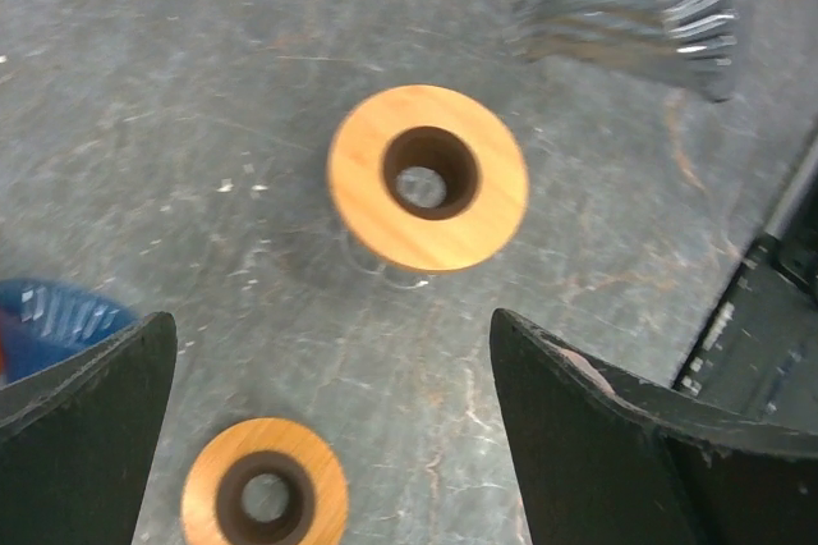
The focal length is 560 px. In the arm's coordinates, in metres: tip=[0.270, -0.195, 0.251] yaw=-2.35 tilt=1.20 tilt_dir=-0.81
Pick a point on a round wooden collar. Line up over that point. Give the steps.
Round wooden collar: at (417, 127)
Spot straight below the gripper: (304, 391)
Offset right in the image ~ 0.063 m
Offset up in the image ~ 0.150 m
Image right, in the arm's axes = (cos(yaw), sin(yaw)) = (cos(-2.35), sin(-2.35)) = (-0.703, -0.711)
Image up, in the arm's axes = (-sin(yaw), cos(yaw)) = (0.711, -0.703)
Move = offset right * image right + offset up * image up = 0.063 * (-0.703, -0.711) + 0.150 * (0.711, -0.703) = (0.062, -0.150) m
New position = tip + move = (0.270, -0.195) + (0.062, -0.150) = (0.332, -0.345) m
Length of the move = sqrt(0.062**2 + (-0.150)**2) = 0.162 m
Lined up before moving (within 0.02 m)? 0.162 >= 0.02, so no
